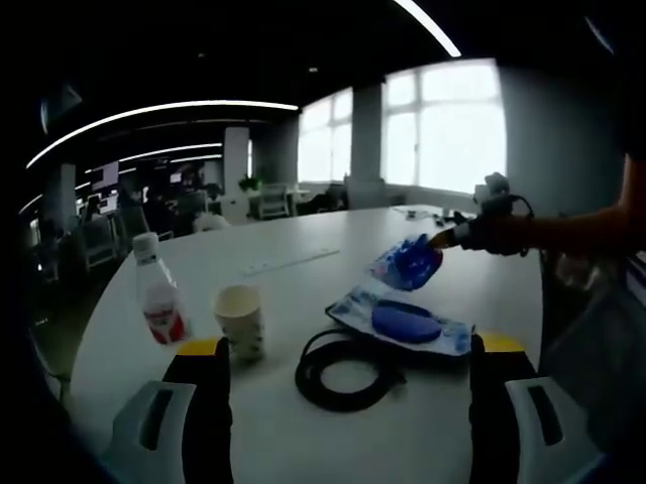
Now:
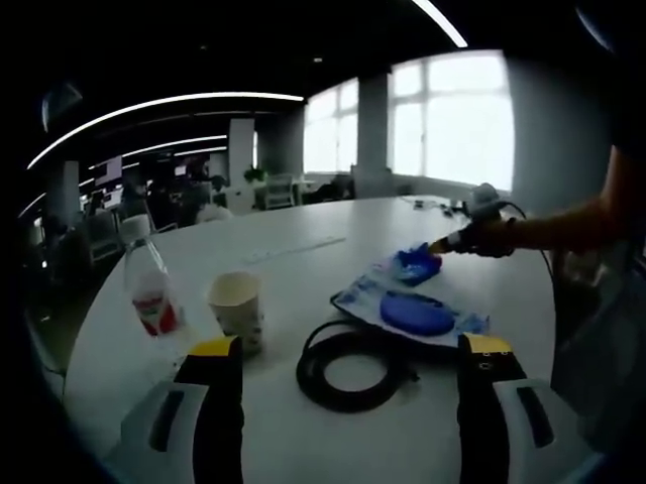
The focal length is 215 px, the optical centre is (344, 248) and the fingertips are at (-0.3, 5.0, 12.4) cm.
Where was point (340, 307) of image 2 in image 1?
[335, 317]
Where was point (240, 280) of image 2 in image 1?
[243, 293]
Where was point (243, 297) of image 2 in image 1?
[247, 309]
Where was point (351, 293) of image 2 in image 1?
[345, 304]
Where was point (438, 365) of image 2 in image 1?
[426, 369]
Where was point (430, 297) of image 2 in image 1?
[420, 307]
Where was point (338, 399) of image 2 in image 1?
[333, 400]
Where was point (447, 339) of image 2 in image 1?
[434, 346]
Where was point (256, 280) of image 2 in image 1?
[257, 293]
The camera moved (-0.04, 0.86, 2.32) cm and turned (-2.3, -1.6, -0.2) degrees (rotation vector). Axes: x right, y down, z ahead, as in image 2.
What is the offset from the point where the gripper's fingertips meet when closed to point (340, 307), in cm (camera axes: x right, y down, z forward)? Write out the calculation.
Same point in image 1: (335, 317)
Lens distortion: small
With the camera's turn undone = (335, 317) rotated by (2.3, 1.6, 0.2) degrees = (341, 308)
Shift in x = 341 - 340 = 1 px, too small to triangulate
Estimated depth: about 27.8 cm
Right of the camera: about -0.4 cm
Down from the camera: about 7.9 cm
Offset = (right, down, depth) - fingertips = (-0.4, 7.9, 27.8) - (-0.3, 5.0, 12.4) = (-0.1, 2.9, 15.4) cm
Between the fingers? no
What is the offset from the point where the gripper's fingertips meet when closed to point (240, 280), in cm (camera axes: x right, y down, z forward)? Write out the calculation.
Same point in image 1: (243, 293)
Lens distortion: too large to triangulate
Estimated depth: about 23.4 cm
Right of the camera: about -12.4 cm
Down from the camera: about 3.9 cm
Offset = (right, down, depth) - fingertips = (-12.4, 3.9, 23.4) - (-0.3, 5.0, 12.4) = (-12.1, -1.1, 11.0) cm
Between the fingers? no
